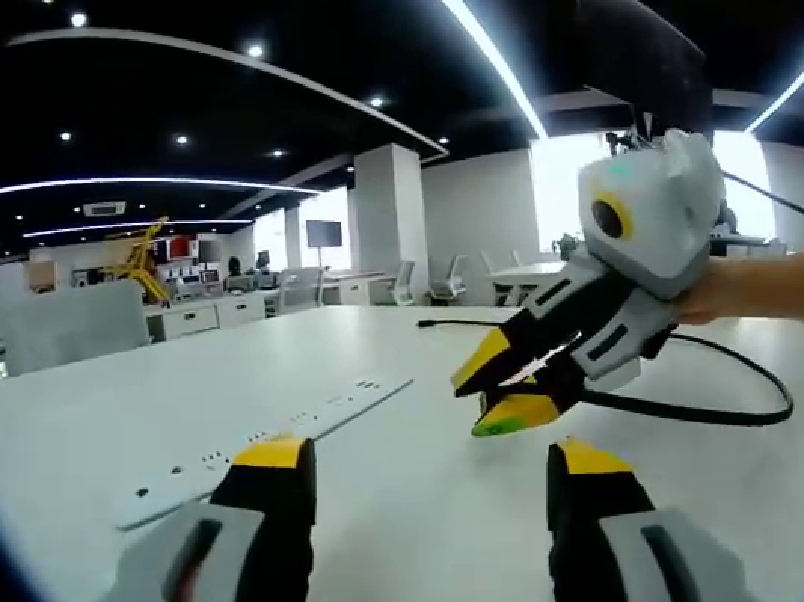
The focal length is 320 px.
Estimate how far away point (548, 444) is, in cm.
18.3
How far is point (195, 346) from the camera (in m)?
0.508
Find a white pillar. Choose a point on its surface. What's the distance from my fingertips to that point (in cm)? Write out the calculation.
Where the fingertips would meet: pixel (418, 411), depth ≈ 12.4 cm
White pillar: pixel (389, 204), depth ≈ 399.3 cm
Forward = object depth - fingertip depth = 399.3 - 12.4 = 386.9 cm
Right of the fingertips ≈ -44.0 cm
Down from the fingertips ≈ -113.3 cm
Total distance = √(forward² + right² + down²) = √(386.9² + (-44.0)² + (-113.3)²) = 405.5 cm
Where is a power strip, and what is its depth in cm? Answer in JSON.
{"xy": [192, 477], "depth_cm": 14.0}
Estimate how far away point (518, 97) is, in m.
2.610
